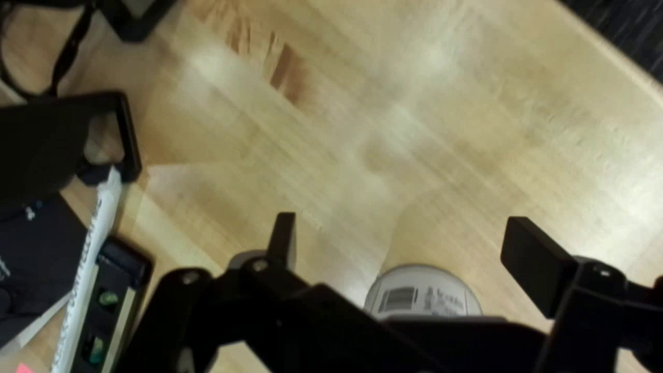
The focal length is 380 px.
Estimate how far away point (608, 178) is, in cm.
19.9
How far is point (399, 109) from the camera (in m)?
0.226
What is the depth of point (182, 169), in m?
0.283
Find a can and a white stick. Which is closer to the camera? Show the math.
Can: pixel (417, 290), depth ≈ 20.7 cm
White stick: pixel (109, 189), depth ≈ 29.0 cm
Comparison: 20.7 < 29.0
Closer: can
